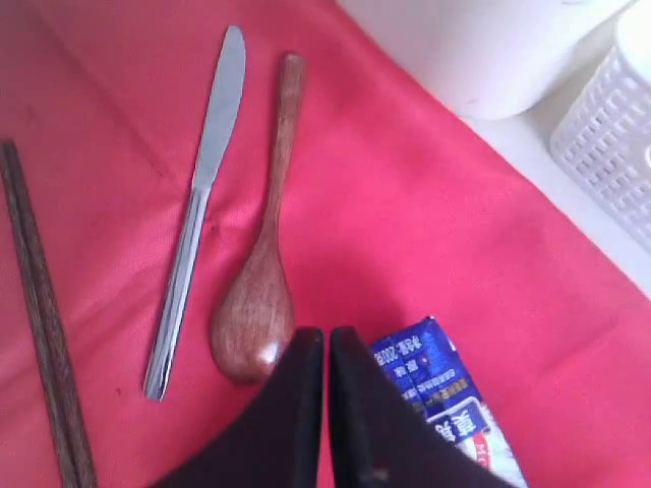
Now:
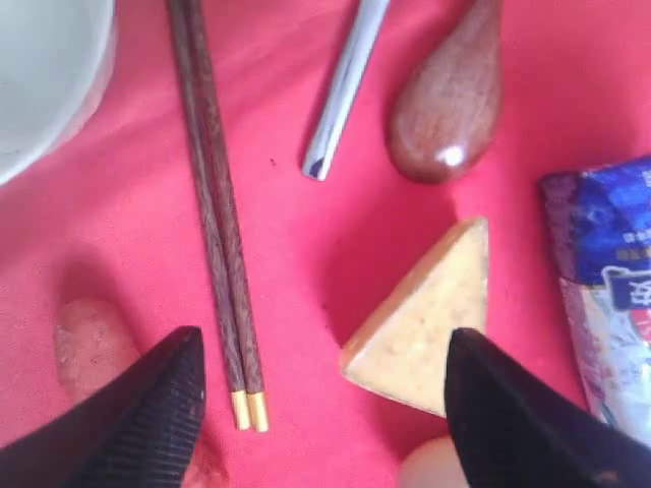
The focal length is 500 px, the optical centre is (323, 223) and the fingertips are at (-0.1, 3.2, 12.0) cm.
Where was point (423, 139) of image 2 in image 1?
[236, 349]
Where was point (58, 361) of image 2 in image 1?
out of view
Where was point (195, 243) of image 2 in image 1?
[53, 482]
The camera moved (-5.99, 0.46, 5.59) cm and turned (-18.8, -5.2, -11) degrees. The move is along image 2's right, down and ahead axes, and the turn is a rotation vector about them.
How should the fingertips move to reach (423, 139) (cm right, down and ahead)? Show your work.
In image 1: (236, 349)
Lens distortion: small
Without the rotation = (236, 349) rotated by (18.8, 5.2, 11) degrees = (278, 169)
Disparity in x = 278 − 423 = -145 px
Pixels from centre = 278 − 323 = -45 px
Depth = (focal length × move right − pixels from centre × move ahead) ÷ disparity = (500 × (-5.99) − (-45) × 5.59) ÷ (-145) = (-2995 − (-251.55)) ÷ (-145) = -2743.45 ÷ (-145) = 18.9 cm
Right of the camera = (x − centre x) × depth ÷ focal length = (423 − 323) × 18.9 ÷ 500 = 3.8 cm
Down from the camera = (y − centre y) × depth ÷ focal length = (139 − 223) × 18.9 ÷ 500 = -3.2 cm
Offset = (right, down, depth) − fingertips = (3.8, -3.2, 18.9) − (-0.1, 3.2, 12.0) = (3.9, -6.4, 6.9) cm
Between the fingers? no
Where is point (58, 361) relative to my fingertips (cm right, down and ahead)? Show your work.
In image 1: out of view, so can't triangulate
Estimated depth ≈ 18.6 cm
Right of the camera ≈ -9.7 cm
Down from the camera ≈ 5.1 cm
Offset = (right, down, depth) − fingertips = (-9.7, 5.1, 18.6) − (-0.1, 3.2, 12.0) = (-9.6, 1.9, 6.6) cm
Between the fingers? no
